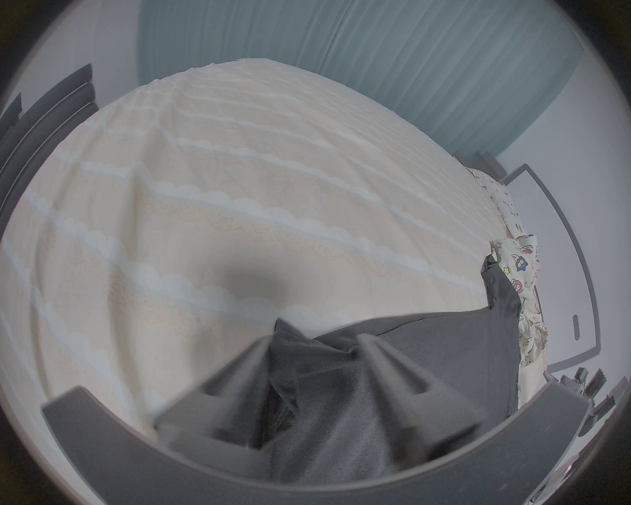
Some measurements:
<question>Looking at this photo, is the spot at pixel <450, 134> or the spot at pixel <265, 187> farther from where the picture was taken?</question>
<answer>The spot at pixel <450, 134></answer>
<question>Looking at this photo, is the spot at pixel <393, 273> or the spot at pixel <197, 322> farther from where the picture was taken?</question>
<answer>The spot at pixel <393, 273></answer>
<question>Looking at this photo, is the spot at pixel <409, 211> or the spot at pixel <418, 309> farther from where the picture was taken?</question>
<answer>The spot at pixel <409, 211></answer>
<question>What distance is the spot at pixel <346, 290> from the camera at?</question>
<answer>134 mm</answer>
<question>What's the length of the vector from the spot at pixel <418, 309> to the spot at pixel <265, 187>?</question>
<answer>194 mm</answer>
